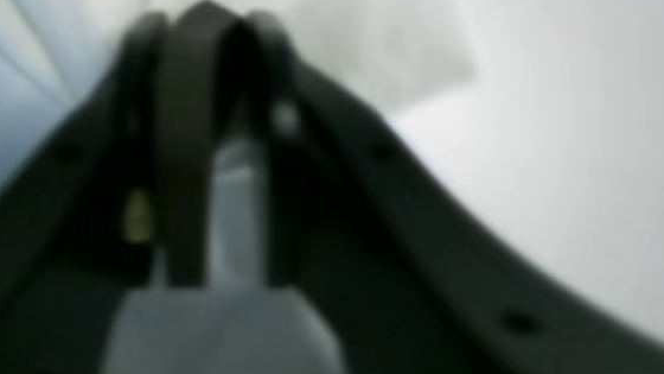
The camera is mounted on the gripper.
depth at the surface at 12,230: 6.7 centimetres
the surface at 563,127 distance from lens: 14.6 centimetres
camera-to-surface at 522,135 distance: 14.5 centimetres
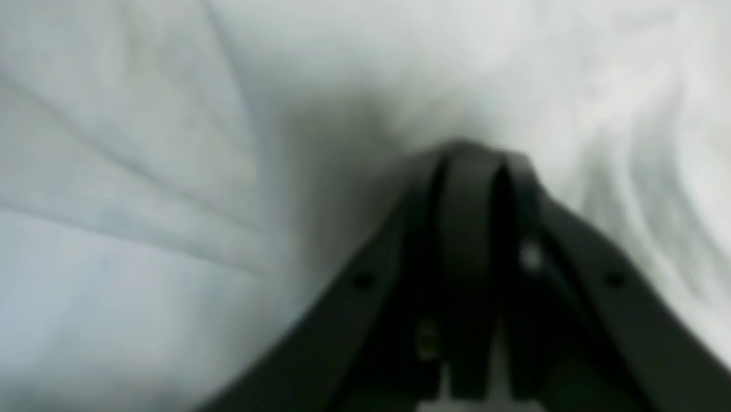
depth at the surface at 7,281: 17.7 centimetres
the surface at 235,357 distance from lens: 16.2 centimetres
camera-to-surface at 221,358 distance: 16.4 centimetres
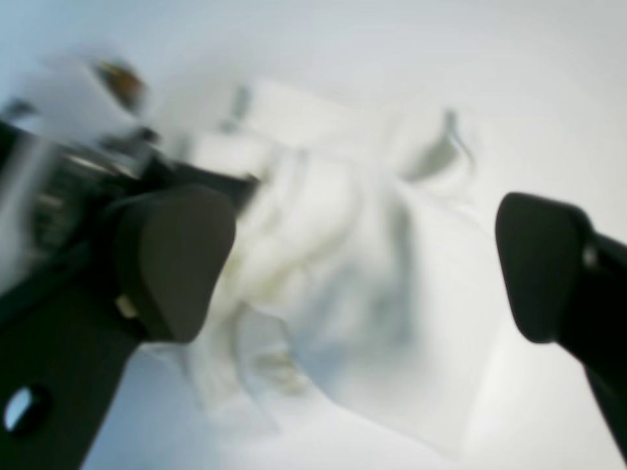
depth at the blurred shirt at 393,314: 23.5 centimetres
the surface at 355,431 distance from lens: 23.8 centimetres
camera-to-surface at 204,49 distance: 27.5 centimetres
